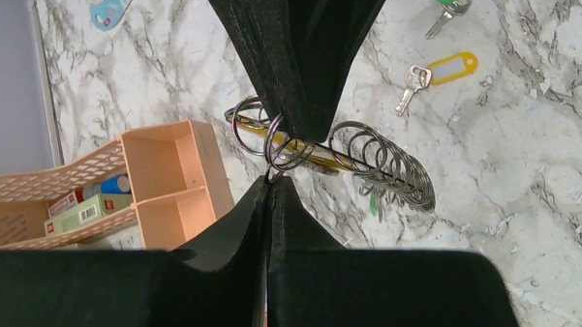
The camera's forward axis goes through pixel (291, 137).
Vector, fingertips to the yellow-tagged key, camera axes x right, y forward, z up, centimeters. (17.2, 21.2, 8.9)
